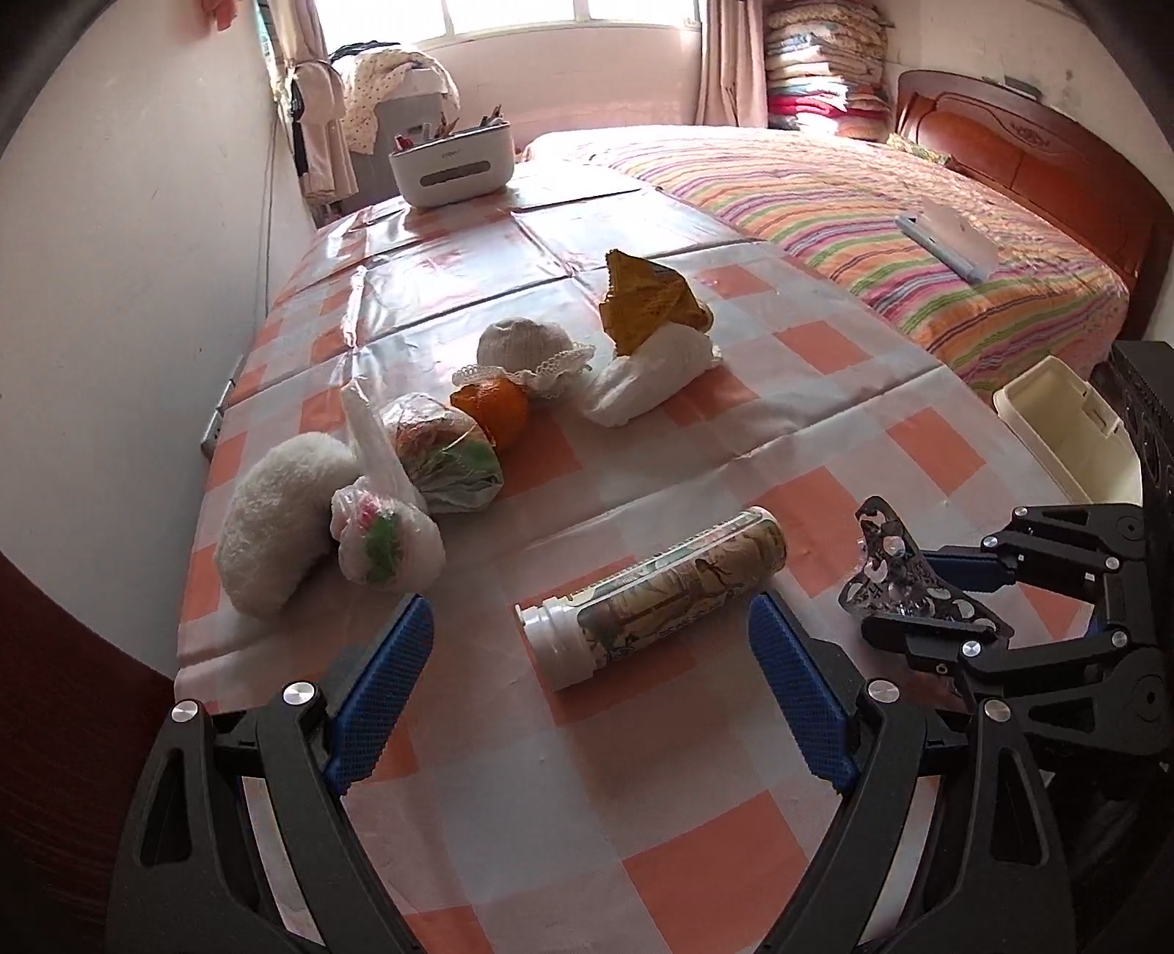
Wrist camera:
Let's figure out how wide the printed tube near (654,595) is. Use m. 0.028 meters or so.
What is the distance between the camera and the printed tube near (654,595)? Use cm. Depth: 15.0 centimeters.
